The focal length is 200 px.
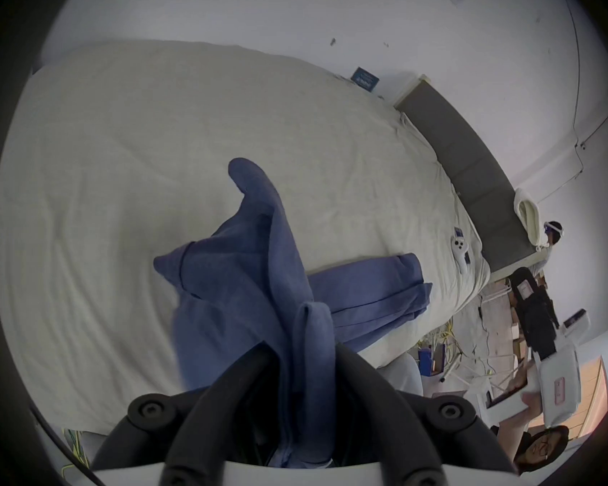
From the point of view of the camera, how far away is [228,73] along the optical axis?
0.429 m

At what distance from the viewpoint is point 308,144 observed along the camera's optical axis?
42.5cm

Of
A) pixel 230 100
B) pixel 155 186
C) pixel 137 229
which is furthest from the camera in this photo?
pixel 230 100

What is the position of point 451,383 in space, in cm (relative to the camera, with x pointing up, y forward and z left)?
(-111.8, 107.2, -116.0)

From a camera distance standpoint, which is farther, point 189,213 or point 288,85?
point 288,85

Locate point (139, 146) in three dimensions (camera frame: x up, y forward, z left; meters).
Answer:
(0.155, 0.233, 0.267)

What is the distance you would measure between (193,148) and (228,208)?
5.16 inches

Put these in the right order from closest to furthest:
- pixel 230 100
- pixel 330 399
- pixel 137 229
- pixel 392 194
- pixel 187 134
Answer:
pixel 330 399, pixel 137 229, pixel 187 134, pixel 230 100, pixel 392 194

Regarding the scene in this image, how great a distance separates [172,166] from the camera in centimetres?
25.4

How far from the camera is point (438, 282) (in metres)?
0.475

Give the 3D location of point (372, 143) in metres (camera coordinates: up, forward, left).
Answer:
(0.322, 0.587, -0.224)

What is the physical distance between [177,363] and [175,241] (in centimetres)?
14.7

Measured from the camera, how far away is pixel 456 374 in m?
1.133

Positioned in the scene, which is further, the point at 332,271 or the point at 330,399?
the point at 332,271

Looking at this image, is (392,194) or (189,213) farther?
(392,194)

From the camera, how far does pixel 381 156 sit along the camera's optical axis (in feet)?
1.891

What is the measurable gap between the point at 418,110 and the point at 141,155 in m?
1.297

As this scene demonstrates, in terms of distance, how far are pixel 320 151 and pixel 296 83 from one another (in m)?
0.366

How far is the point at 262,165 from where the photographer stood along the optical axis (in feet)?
1.108

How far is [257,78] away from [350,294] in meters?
0.636

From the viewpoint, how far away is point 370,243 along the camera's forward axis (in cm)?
39.5

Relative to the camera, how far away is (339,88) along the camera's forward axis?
717mm

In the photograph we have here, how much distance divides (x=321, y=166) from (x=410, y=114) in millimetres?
1000
